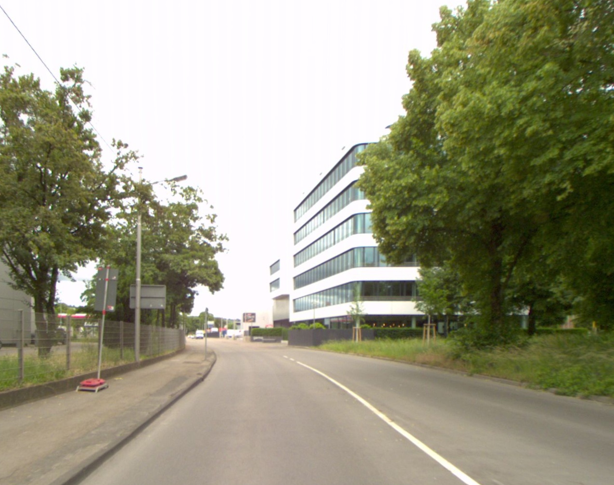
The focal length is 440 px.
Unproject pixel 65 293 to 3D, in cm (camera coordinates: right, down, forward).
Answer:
(-807, 156, 1366)

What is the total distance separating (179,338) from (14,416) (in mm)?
24689

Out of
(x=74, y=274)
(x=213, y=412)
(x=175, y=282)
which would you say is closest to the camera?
(x=213, y=412)

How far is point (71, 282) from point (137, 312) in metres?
4.17

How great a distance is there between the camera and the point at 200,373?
18.2 metres

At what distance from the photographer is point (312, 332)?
142ft

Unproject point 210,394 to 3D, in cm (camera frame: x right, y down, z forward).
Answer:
(-300, 459, 1261)

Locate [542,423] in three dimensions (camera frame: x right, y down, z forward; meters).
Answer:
(4.61, 3.57, 8.78)

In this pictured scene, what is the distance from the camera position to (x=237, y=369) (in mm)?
20428

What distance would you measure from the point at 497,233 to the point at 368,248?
2927 centimetres

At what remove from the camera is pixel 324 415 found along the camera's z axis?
9387 mm

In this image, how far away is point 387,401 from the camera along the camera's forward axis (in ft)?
37.6

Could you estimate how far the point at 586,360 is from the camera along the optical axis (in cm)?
1452

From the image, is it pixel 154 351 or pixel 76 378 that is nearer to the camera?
pixel 76 378

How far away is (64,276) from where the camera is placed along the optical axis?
13.6 m

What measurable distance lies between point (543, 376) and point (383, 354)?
43.5 ft

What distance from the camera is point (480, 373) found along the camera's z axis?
16.2m

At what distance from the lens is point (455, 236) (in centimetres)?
2041

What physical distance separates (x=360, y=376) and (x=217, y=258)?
66.5 feet

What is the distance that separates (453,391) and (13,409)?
11882 millimetres

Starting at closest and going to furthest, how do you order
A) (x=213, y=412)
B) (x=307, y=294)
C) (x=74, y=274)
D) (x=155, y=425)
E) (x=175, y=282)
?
1. (x=155, y=425)
2. (x=213, y=412)
3. (x=74, y=274)
4. (x=175, y=282)
5. (x=307, y=294)

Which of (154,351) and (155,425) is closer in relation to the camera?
(155,425)

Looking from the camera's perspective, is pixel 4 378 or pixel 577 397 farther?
pixel 577 397
